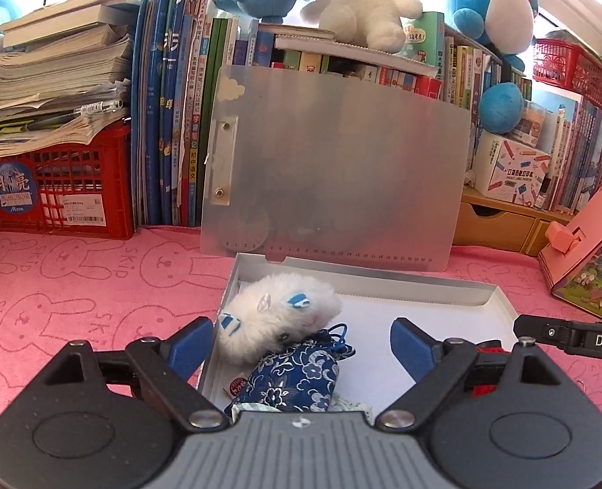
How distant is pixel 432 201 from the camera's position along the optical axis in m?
0.385

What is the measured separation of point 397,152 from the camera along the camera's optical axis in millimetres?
367

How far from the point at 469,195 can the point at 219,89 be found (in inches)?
14.42

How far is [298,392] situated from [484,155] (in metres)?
0.446

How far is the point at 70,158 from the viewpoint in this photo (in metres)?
0.297

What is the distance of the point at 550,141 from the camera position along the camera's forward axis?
40.4cm

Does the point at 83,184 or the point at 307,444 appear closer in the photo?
the point at 307,444

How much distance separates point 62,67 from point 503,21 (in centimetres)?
59.0

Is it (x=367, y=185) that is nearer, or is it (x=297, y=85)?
(x=297, y=85)

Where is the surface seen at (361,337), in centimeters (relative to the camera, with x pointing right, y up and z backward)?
(5.4, -8.5, -28.3)

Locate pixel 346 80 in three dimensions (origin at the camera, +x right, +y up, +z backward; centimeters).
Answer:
(5.2, 18.8, -33.8)

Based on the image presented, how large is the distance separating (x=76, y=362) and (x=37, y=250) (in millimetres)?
346

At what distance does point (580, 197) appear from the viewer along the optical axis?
1.600 feet

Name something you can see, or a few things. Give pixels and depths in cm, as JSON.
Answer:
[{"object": "white plush toy", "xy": [279, 315], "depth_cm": 20.4}, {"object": "red crate", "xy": [47, 187], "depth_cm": 31.1}]

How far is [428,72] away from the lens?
34.2cm

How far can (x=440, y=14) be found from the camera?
1.052 ft

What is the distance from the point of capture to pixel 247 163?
0.349 m

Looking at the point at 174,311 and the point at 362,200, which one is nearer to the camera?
the point at 174,311
